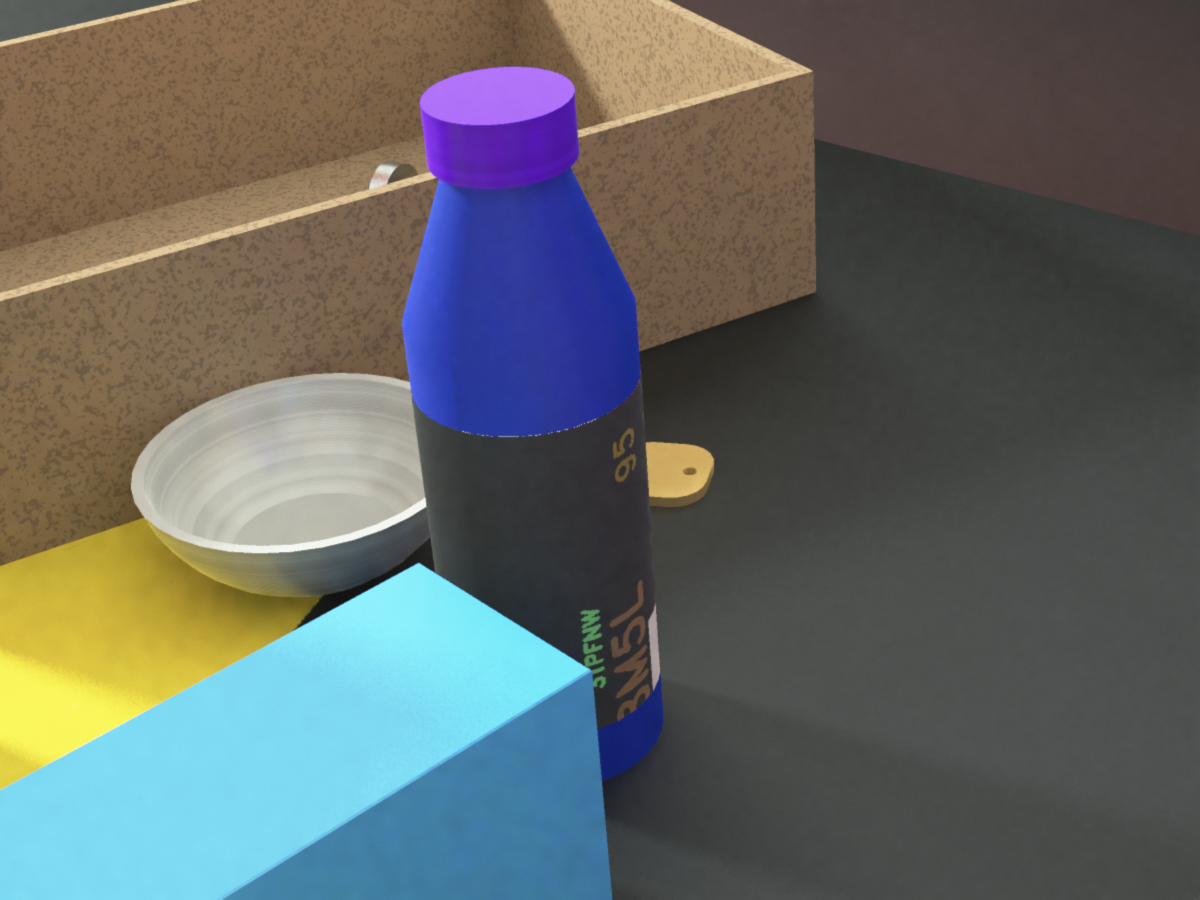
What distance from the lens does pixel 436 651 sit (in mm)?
374

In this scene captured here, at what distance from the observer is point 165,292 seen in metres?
0.525

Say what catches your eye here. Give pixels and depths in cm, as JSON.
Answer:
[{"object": "bottle", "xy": [534, 394], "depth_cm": 39.1}]

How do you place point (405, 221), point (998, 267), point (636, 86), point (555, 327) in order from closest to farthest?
point (555, 327), point (405, 221), point (998, 267), point (636, 86)

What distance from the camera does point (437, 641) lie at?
377mm

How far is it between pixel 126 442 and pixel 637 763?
0.179 meters

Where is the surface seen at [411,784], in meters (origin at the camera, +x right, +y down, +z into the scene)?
(-0.033, 0.058, 0.343)

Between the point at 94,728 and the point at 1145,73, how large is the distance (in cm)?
50.9

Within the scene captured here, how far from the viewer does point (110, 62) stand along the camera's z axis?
2.275 ft

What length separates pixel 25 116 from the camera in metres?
0.687

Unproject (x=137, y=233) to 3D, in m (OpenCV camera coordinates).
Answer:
(-0.165, -0.077, 0.708)

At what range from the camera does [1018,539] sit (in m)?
0.514

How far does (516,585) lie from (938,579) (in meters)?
0.135

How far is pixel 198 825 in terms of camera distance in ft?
1.105

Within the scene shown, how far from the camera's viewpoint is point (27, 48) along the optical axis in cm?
67.7

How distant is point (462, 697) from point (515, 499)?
0.055m

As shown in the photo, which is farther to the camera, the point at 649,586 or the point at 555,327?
the point at 649,586

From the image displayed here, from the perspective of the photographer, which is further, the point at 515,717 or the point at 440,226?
the point at 440,226
